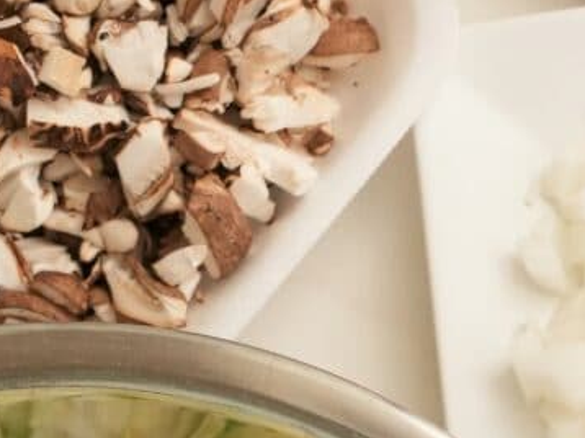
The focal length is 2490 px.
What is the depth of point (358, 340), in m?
0.58
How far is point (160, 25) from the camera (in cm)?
52.7
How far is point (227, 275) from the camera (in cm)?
54.3
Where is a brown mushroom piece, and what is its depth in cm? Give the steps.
Pixel: (218, 224)
Edges: (203, 175), (232, 272)
Apparent span = √((232 − 203)² + (272 − 175)²) = 101 px
Actual span ≈ 2.2 cm
Depth = focal length × actual span / apparent span = 2490 × 2.2 / 101 = 54.2 cm
